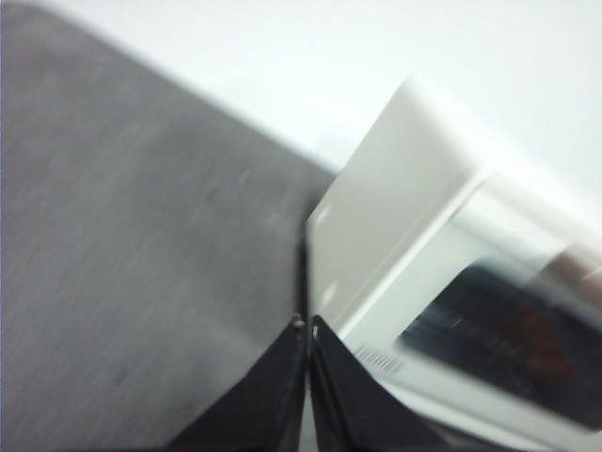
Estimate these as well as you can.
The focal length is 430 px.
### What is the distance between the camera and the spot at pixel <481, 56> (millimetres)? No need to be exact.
667

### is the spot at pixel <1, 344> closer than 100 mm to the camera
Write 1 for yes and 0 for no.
0

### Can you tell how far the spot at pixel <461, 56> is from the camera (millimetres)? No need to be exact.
667

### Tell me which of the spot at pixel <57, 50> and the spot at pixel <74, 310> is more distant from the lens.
spot at pixel <57, 50>

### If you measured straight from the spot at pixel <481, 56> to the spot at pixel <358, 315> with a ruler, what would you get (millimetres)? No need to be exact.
545

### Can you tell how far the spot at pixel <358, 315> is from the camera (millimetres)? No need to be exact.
296

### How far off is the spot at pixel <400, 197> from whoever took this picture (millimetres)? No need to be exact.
303

